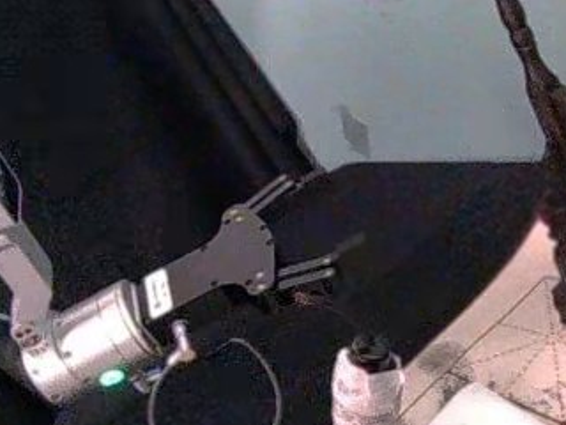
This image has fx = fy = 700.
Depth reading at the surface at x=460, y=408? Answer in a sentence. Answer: Measured from the camera, the surface at x=460, y=408 is 39 cm away.
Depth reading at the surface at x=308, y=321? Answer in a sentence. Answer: Measured from the camera, the surface at x=308, y=321 is 63 cm away.
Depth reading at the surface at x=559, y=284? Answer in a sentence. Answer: Measured from the camera, the surface at x=559, y=284 is 41 cm away.
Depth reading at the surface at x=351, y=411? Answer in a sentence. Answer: Measured from the camera, the surface at x=351, y=411 is 13 cm away.
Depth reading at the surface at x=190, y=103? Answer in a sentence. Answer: Measured from the camera, the surface at x=190, y=103 is 98 cm away.
